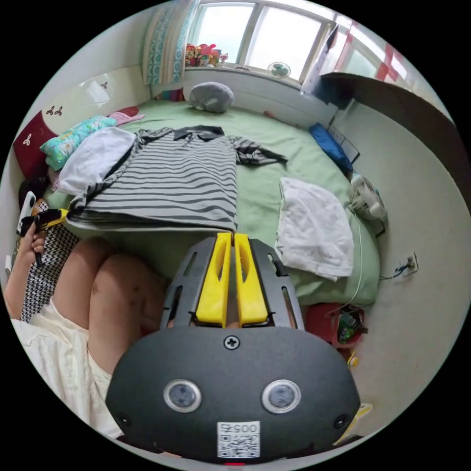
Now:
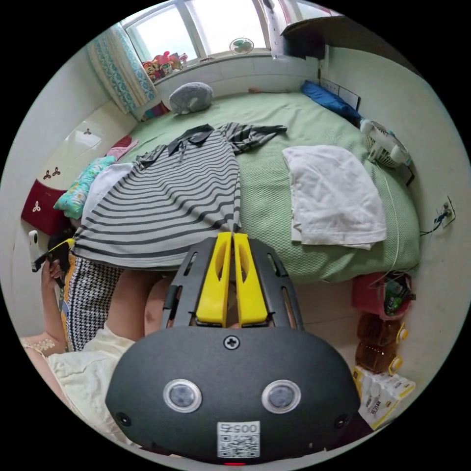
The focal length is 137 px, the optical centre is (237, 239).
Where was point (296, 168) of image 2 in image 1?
[290, 198]
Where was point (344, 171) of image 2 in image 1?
[328, 212]
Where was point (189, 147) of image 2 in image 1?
[196, 140]
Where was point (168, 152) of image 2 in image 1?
[174, 137]
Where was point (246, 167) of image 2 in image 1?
[244, 181]
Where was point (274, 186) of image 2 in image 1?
[266, 207]
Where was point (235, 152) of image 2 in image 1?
[236, 162]
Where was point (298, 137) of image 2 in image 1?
[295, 171]
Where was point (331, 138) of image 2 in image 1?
[322, 181]
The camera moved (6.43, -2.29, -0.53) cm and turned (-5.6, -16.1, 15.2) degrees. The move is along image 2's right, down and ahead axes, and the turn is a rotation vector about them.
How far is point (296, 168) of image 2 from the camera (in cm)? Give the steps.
Match in image 1: (290, 198)
Lens distortion: too large to triangulate
Estimated depth ≈ 37.3 cm
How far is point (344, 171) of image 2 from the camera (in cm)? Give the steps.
Match in image 1: (328, 212)
Lens distortion: too large to triangulate
Estimated depth ≈ 33.4 cm
